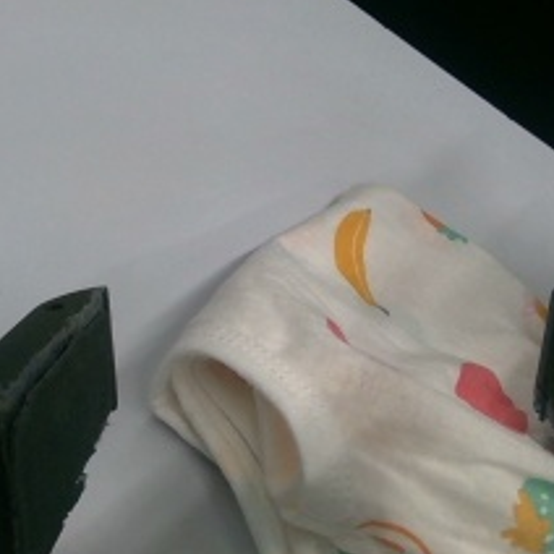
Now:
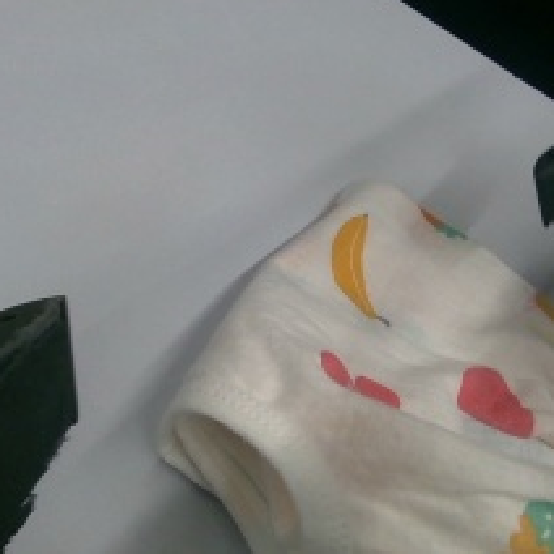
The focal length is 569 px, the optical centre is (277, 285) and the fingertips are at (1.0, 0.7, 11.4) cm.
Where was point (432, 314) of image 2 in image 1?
[431, 311]
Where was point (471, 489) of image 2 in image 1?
[475, 458]
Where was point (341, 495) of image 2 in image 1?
[346, 447]
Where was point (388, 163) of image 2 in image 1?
[389, 170]
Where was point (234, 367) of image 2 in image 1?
[241, 316]
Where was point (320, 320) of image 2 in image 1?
[323, 294]
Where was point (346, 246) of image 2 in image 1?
[349, 236]
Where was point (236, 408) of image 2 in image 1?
[242, 352]
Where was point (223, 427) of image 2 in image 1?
[226, 370]
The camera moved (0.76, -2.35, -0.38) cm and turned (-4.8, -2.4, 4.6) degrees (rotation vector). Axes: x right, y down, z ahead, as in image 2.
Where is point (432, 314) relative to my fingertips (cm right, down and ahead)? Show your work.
Match in image 1: (431, 311)
Lens distortion: small
Without the rotation = (431, 311) rotated by (4.8, 2.4, -4.6) degrees = (457, 250)
Disparity in y = 250 - 314 = -64 px
Pixels from centre = 250 - 285 = -35 px
Depth = (focal length · move down - pixels from centre · move ahead) / disparity = (569 · (-2.35) - (-35) · (-0.38)) / (-64) = (-1337.15 - 13.3) / (-64) = -1350.45 / (-64) = 21.1 cm
Right of the camera = (x - centre x) · depth / focal length = (432 - 277) · 21.1 / 569 = 5.7 cm
Down from the camera = (y - centre y) · depth / focal length = (314 - 285) · 21.1 / 569 = 1.1 cm
Offset = (right, down, depth) - fingertips = (5.7, 1.1, 21.1) - (1.0, 0.7, 11.4) = (4.7, 0.4, 9.7) cm
If I closed now, would that point be between the fingertips? no
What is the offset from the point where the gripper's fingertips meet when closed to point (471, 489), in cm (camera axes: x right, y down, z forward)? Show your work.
Match in image 1: (475, 458)
Lens distortion: small
Without the rotation = (475, 458) rotated by (4.8, 2.4, -4.6) degrees = (509, 392)
Disparity in y = 392 - 489 = -97 px
Pixels from centre = 392 - 285 = 107 px
Depth = (focal length · move down - pixels from centre · move ahead) / disparity = (569 · (-2.35) - 107 · (-0.38)) / (-97) = (-1337.15 - (-40.66)) / (-97) = -1296.49 / (-97) = 13.4 cm
Right of the camera = (x - centre x) · depth / focal length = (471 - 277) · 13.4 / 569 = 4.6 cm
Down from the camera = (y - centre y) · depth / focal length = (489 - 285) · 13.4 / 569 = 4.8 cm
Offset = (right, down, depth) - fingertips = (4.6, 4.8, 13.4) - (1.0, 0.7, 11.4) = (3.6, 4.1, 2.0) cm
If I closed now, would that point be between the fingertips? no
